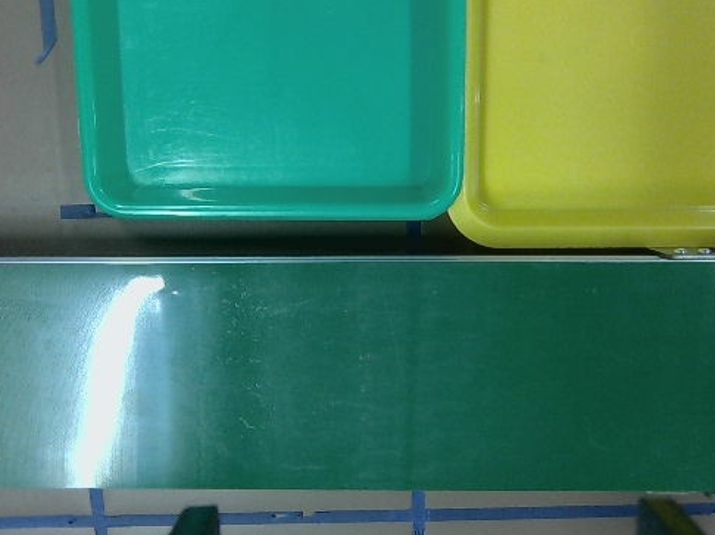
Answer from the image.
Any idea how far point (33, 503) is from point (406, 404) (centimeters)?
It comes to 31.2 centimetres.
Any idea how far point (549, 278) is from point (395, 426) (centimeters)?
It comes to 13.4 centimetres.
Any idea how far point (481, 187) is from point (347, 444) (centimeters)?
It comes to 19.4 centimetres.
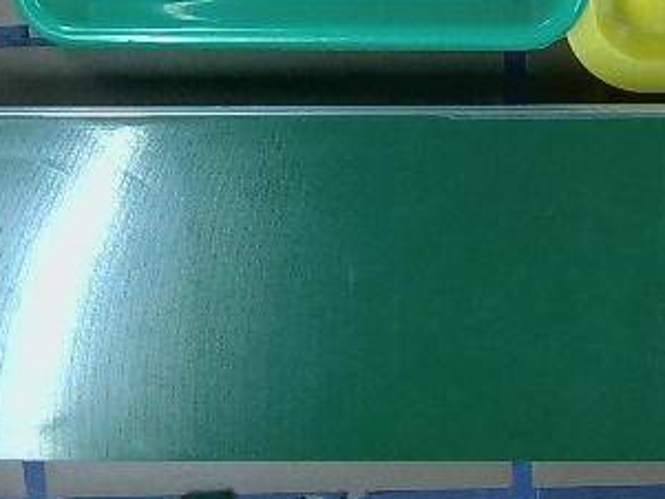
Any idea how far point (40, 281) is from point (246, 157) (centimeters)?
It comes to 10.2 centimetres.
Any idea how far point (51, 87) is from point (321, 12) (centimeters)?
It comes to 13.4 centimetres.
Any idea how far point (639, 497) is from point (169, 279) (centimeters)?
It comes to 25.8 centimetres.
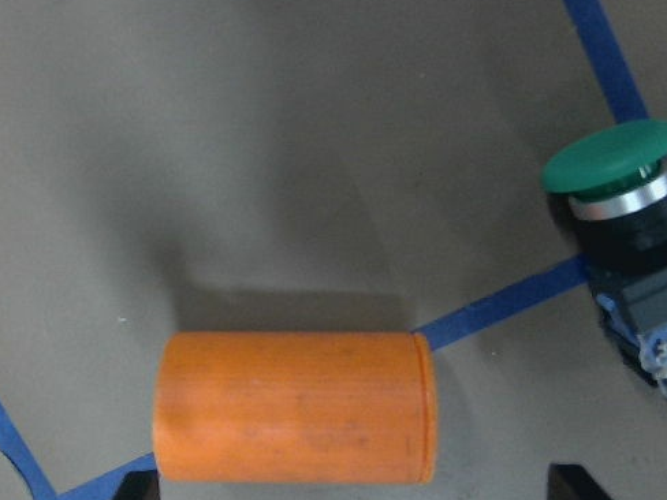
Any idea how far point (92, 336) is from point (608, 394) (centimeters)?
It comes to 18.1 centimetres.
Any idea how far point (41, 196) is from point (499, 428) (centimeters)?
It comes to 17.7 centimetres.
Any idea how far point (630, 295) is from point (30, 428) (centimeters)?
It comes to 20.5 centimetres.
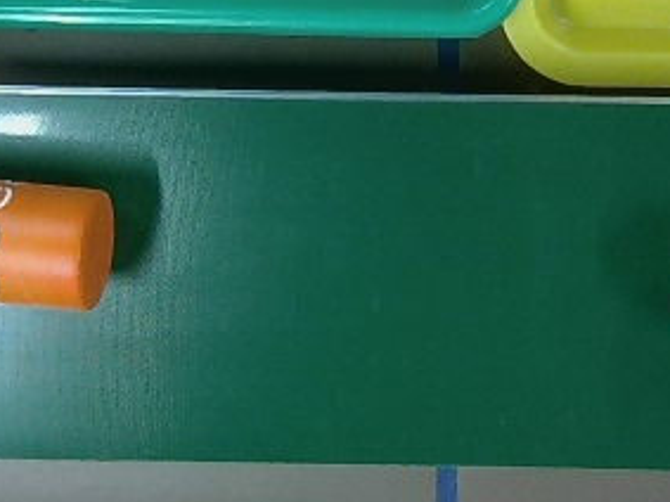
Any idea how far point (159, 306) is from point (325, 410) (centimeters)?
It comes to 7.8 centimetres.
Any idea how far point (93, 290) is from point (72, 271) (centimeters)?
It comes to 1.5 centimetres.
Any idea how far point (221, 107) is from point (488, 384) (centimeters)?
It comes to 15.1 centimetres.
